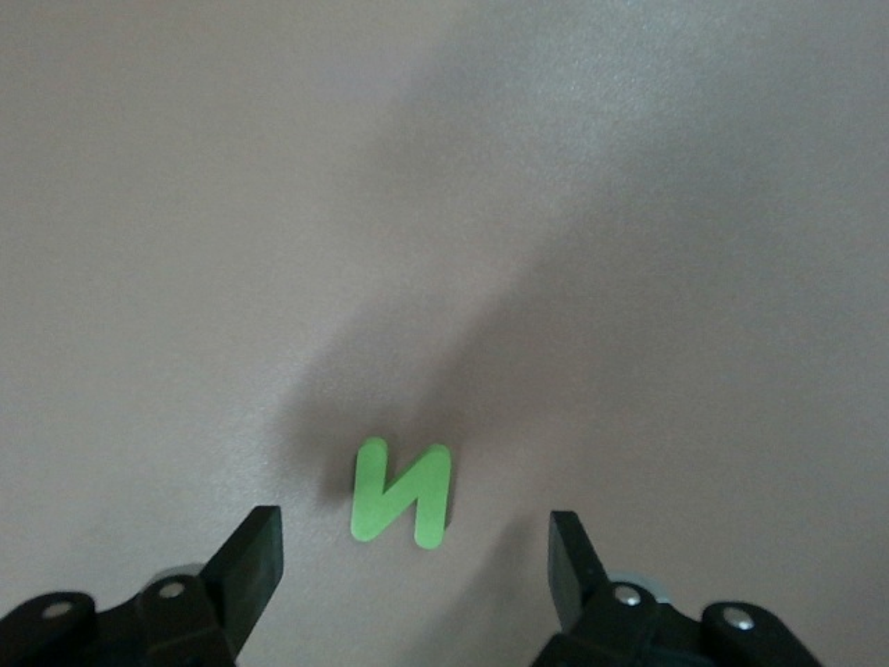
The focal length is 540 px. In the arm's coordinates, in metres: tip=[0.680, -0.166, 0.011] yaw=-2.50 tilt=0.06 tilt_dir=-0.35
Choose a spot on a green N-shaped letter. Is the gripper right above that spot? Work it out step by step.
Green N-shaped letter: at (424, 482)
Spot straight below the gripper: (417, 532)
Error right in the picture ~ 0.003 m
Error up in the picture ~ 0.017 m
Picture right, in the arm's axes = (cos(yaw), sin(yaw)) = (cos(-2.50), sin(-2.50)) = (-0.801, -0.598)
Picture up, in the arm's axes = (-sin(yaw), cos(yaw)) = (0.598, -0.801)
Move = error right * picture right + error up * picture up = 0.003 * (-0.801, -0.598) + 0.017 * (0.598, -0.801) = (0.008, -0.015) m
Target = tip + move = (0.680, -0.166) + (0.008, -0.015) = (0.688, -0.181) m
Length of the move = sqrt(0.008**2 + (-0.015)**2) = 0.017 m
Lined up (within 0.02 m)? 0.017 < 0.02, so yes
